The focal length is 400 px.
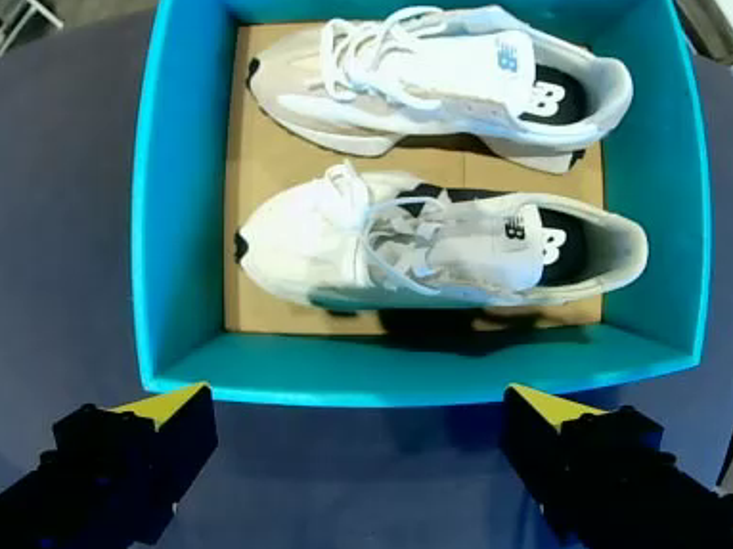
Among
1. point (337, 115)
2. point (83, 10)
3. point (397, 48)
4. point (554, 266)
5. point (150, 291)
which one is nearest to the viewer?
point (150, 291)

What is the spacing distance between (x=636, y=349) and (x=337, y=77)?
0.957ft

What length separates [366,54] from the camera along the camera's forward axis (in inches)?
9.07

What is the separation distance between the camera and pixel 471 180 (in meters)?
0.33

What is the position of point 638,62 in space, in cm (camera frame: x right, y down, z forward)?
(23.4, -17.5, 25.0)

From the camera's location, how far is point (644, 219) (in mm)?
279

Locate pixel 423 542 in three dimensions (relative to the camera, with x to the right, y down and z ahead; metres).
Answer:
(0.063, 0.295, 0.369)

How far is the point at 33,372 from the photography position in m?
0.34

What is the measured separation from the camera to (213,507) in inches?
14.19

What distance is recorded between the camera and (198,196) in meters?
0.27

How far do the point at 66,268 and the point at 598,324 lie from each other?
539 mm

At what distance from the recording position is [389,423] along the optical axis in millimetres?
355

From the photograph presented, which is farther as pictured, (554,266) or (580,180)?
(580,180)

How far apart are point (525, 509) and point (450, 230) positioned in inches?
13.58

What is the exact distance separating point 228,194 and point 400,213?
16.7cm

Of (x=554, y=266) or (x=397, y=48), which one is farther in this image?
(x=554, y=266)

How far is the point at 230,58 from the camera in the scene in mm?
311

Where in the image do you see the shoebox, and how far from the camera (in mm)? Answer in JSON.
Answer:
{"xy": [171, 157], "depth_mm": 223}
